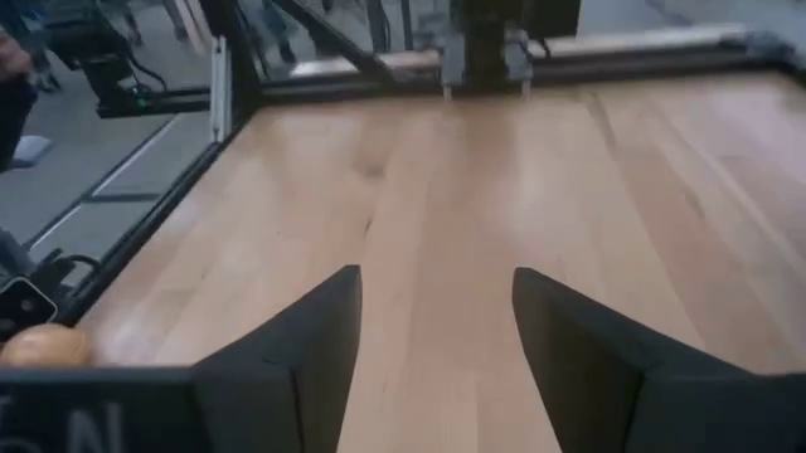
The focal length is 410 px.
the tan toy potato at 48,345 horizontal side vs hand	Left
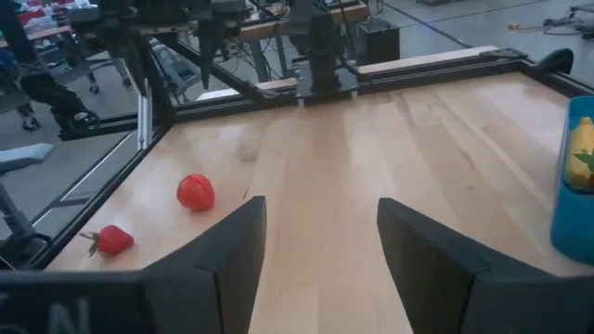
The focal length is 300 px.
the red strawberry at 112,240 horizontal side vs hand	Left
